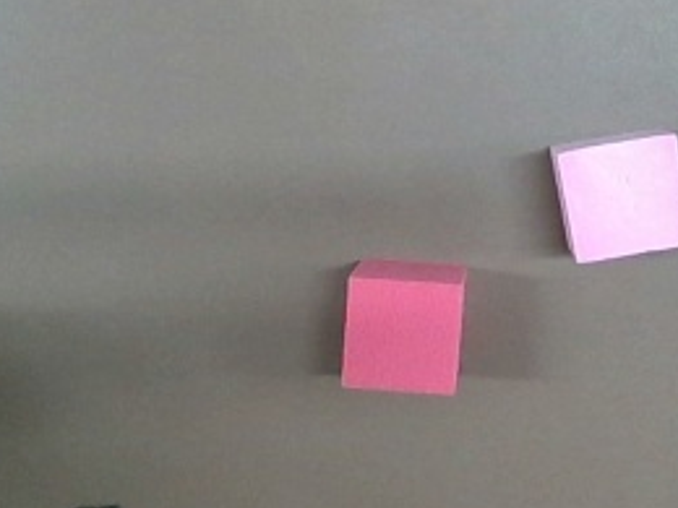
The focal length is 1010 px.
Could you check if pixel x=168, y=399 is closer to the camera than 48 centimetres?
nope
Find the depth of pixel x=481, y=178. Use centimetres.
From the lens, pixel x=481, y=178 is about 57.2 centimetres away.
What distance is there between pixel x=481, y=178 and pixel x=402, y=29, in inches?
Pixel x=481, y=178 and pixel x=402, y=29 sit about 3.8 inches from each other.
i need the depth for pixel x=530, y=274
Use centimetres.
From the lens, pixel x=530, y=274 is about 57.7 centimetres away.
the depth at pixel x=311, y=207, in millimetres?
The camera sees pixel x=311, y=207 at a depth of 592 millimetres.
